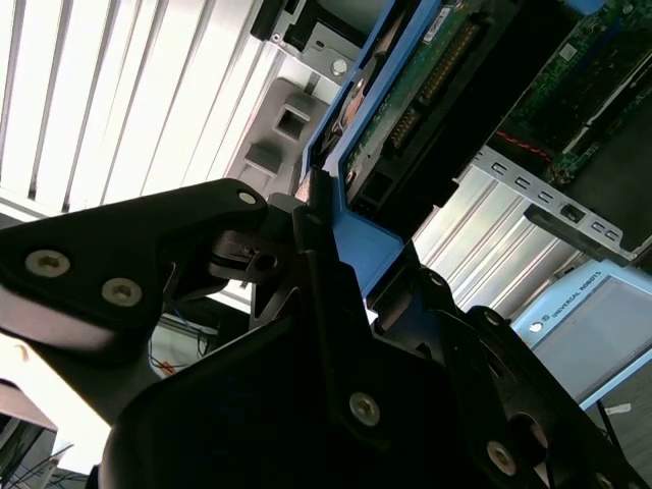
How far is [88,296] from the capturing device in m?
0.07

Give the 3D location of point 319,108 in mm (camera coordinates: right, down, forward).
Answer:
(-6, -139, 419)

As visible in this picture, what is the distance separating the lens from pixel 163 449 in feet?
0.18

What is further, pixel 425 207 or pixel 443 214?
pixel 443 214

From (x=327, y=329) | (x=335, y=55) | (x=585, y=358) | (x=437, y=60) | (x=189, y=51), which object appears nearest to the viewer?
(x=327, y=329)

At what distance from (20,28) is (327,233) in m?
0.45

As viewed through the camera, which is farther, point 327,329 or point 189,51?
point 189,51

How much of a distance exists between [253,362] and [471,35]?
9.7 centimetres

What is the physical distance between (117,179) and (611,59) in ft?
1.69

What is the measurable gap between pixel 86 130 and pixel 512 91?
1.521ft

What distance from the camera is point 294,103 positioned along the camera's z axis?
0.39m

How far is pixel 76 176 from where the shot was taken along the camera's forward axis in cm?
46.7

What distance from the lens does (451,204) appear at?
1.577ft

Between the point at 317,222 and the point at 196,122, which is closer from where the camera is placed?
the point at 317,222

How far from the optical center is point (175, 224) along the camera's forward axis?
0.296ft

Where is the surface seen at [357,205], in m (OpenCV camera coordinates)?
(0.010, -0.012, 0.132)

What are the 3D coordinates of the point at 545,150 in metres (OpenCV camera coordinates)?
(0.157, -0.065, 0.286)

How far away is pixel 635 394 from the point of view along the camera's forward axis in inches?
75.09

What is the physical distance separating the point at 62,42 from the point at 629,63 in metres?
0.52

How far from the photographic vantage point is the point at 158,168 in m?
0.46

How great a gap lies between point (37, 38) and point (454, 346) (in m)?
0.49

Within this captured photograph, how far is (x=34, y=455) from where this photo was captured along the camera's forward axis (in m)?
1.92

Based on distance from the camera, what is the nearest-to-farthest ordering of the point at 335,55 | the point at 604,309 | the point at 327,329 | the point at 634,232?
the point at 327,329 → the point at 335,55 → the point at 634,232 → the point at 604,309
